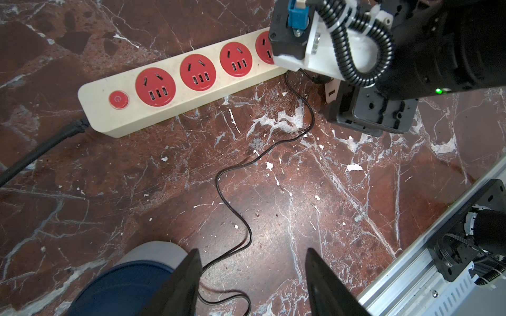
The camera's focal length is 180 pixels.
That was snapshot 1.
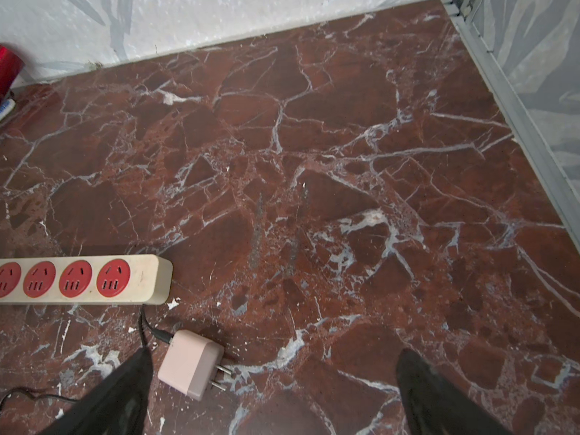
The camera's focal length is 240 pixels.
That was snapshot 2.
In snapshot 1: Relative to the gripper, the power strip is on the left.
